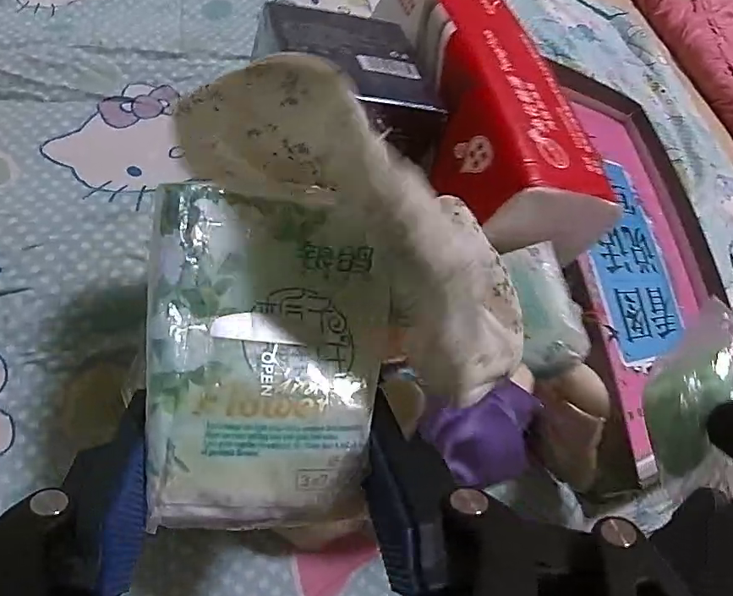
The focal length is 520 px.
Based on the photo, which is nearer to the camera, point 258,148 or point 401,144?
point 258,148

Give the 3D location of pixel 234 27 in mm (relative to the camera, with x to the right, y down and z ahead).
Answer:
(-76, -169, 285)

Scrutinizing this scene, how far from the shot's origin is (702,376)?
166mm

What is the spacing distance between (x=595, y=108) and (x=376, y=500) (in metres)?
0.448

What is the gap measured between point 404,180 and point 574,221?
140 millimetres

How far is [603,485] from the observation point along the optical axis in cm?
24.8

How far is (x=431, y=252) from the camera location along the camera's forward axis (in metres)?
0.107

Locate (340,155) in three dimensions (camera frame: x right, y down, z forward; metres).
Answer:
(-0.005, -0.029, 0.102)

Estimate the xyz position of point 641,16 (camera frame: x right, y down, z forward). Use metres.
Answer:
(0.539, -0.495, 0.763)

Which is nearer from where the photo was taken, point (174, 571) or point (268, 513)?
point (268, 513)

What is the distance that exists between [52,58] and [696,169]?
2.051ft

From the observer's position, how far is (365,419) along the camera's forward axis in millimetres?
107

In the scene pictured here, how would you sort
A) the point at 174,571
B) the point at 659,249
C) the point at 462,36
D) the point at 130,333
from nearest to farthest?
the point at 174,571, the point at 130,333, the point at 462,36, the point at 659,249

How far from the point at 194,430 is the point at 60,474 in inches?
3.62

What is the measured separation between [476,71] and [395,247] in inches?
5.83

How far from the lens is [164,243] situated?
10.0 centimetres

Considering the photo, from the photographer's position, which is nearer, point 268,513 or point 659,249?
point 268,513

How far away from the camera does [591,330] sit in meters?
0.260

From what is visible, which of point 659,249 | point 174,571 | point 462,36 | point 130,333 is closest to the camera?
point 174,571

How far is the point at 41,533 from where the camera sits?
62 mm

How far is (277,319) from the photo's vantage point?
10.4 centimetres

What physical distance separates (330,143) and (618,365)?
27.3cm

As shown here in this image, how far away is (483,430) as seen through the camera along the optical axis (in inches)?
5.84
